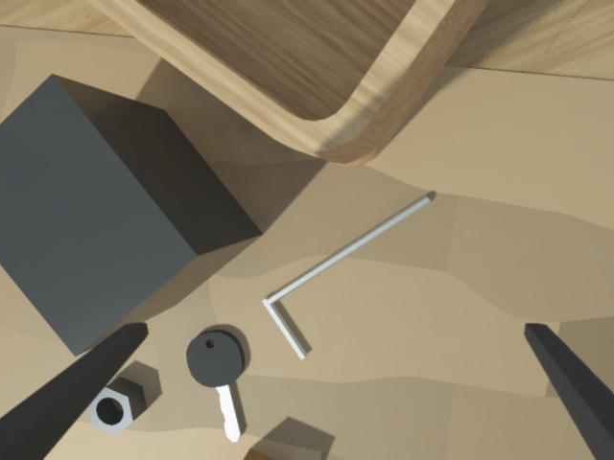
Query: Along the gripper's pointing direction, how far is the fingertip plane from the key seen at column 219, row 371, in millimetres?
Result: The key seen at column 219, row 371: 53 millimetres.
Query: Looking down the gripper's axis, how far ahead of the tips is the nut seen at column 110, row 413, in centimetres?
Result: About 5.1 centimetres along the axis.
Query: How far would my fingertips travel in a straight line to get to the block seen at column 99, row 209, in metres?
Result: That's about 0.077 metres.
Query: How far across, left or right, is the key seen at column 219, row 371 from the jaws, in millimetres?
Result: It comes to 56 millimetres left.
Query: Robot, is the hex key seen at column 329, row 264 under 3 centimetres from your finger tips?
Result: Nope.
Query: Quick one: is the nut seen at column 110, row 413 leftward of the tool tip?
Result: Yep.
